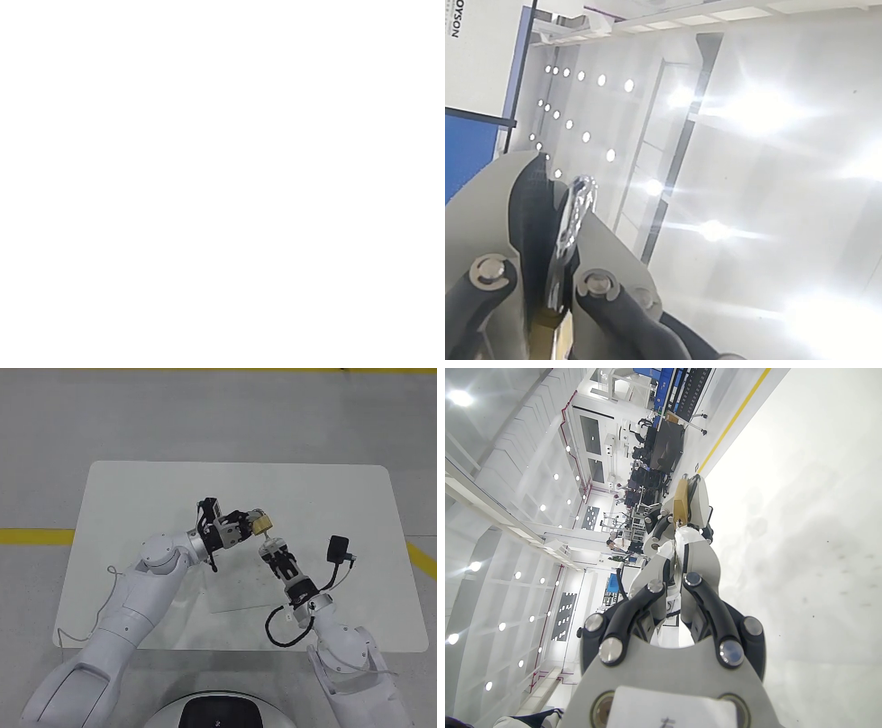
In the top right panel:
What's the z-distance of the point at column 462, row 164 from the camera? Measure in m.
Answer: 2.86
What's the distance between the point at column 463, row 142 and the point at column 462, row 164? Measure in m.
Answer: 0.18
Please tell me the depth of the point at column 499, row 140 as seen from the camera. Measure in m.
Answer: 2.92
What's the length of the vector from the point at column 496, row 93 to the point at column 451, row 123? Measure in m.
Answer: 0.42
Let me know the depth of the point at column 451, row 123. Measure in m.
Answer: 2.73
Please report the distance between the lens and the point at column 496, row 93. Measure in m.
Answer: 2.79
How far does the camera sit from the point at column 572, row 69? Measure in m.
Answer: 10.07
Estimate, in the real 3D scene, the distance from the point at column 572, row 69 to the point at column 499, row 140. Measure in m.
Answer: 7.69
